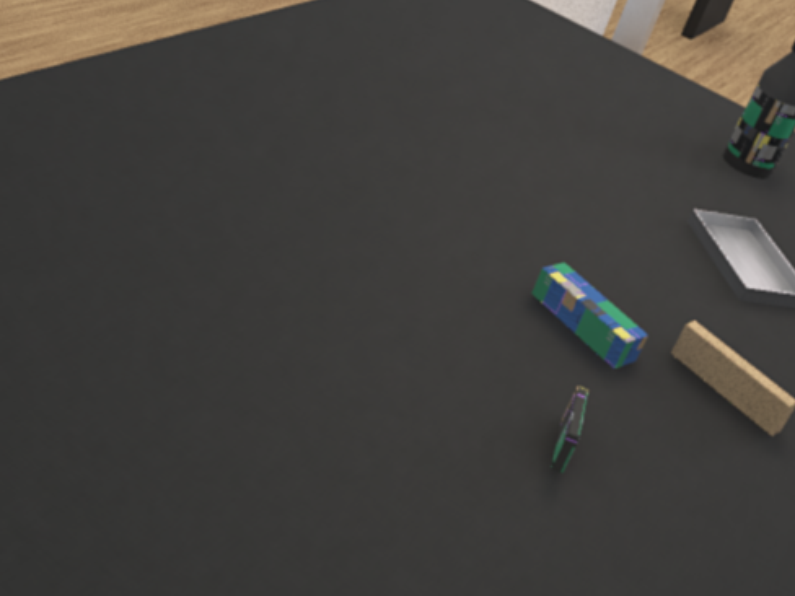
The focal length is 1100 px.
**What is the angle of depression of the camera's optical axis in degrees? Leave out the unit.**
34

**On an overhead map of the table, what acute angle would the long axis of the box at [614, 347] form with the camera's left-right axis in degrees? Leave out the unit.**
53

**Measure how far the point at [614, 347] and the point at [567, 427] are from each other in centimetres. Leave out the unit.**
14

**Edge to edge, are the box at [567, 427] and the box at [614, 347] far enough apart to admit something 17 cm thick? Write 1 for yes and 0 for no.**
0

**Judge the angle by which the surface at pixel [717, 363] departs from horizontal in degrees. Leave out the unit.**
89

